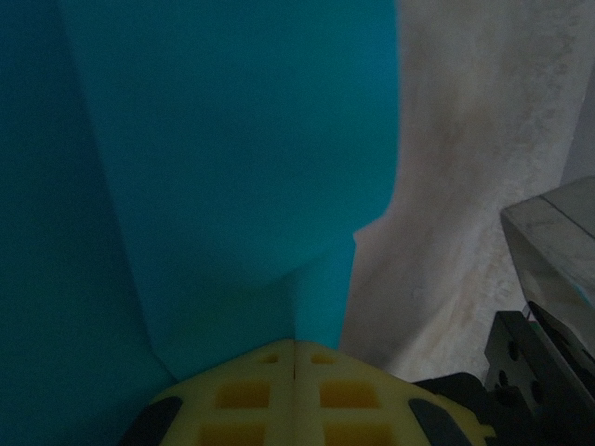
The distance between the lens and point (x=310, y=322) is 9cm.
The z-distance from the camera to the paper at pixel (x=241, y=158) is 7cm.
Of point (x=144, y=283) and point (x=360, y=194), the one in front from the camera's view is point (x=144, y=283).
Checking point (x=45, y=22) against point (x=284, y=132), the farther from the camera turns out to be point (x=284, y=132).
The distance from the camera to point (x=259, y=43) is 6cm.
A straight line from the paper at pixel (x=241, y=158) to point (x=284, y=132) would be 1cm long.
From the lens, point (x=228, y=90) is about 6cm away.
